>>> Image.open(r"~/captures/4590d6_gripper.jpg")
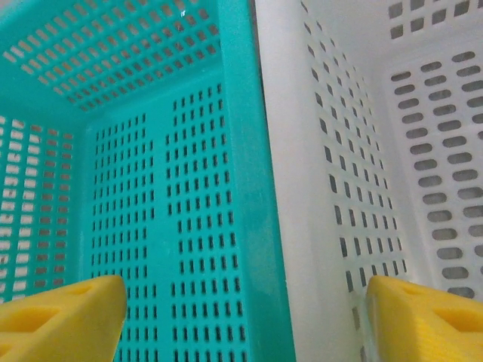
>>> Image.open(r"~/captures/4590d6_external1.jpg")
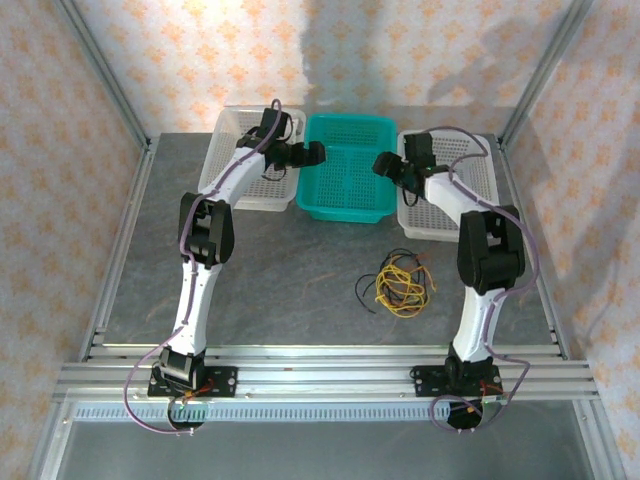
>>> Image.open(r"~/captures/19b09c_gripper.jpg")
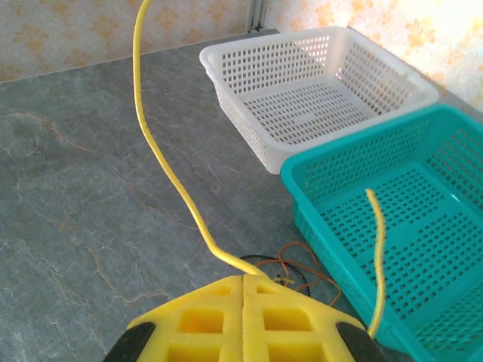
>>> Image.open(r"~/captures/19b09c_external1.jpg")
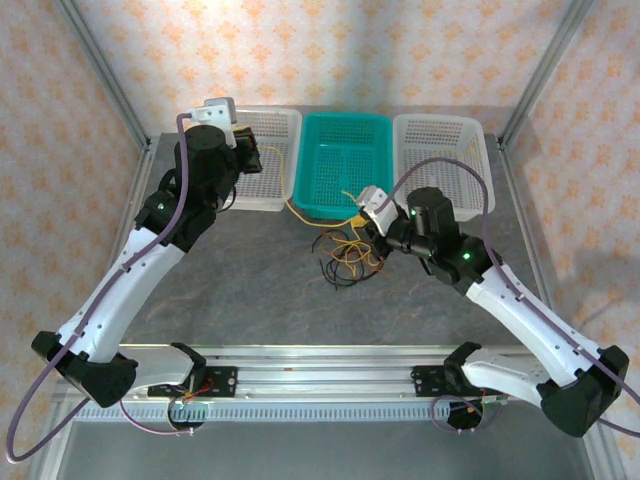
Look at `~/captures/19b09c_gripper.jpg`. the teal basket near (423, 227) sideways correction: 271 mm to the right
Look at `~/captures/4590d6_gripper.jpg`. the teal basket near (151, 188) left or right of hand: left
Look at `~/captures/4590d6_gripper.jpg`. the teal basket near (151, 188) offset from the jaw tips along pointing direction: 154 mm
